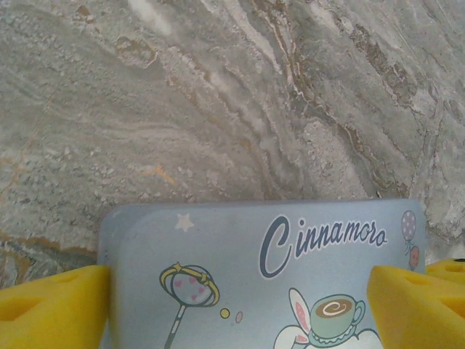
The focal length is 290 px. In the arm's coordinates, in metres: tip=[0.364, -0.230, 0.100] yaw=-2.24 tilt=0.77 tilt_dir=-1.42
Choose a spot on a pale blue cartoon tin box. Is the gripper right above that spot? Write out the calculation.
Pale blue cartoon tin box: at (270, 275)
Spot straight below the gripper: (229, 277)
Error right in the image ≈ 0.018 m
Error up in the image ≈ -0.002 m
Image right, in the arm's axes = (cos(yaw), sin(yaw)) = (cos(-2.24), sin(-2.24)) = (-0.620, -0.784)
Image up, in the arm's axes = (-sin(yaw), cos(yaw)) = (0.784, -0.620)
Move = error right * image right + error up * image up = 0.018 * (-0.620, -0.784) + (-0.002) * (0.784, -0.620) = (-0.013, -0.013) m
New position = tip + move = (0.364, -0.230) + (-0.013, -0.013) = (0.351, -0.243) m
Length of the move = sqrt((-0.013)^2 + (-0.013)^2) = 0.018 m
Lined up (within 0.02 m)? 0.018 < 0.02, so yes
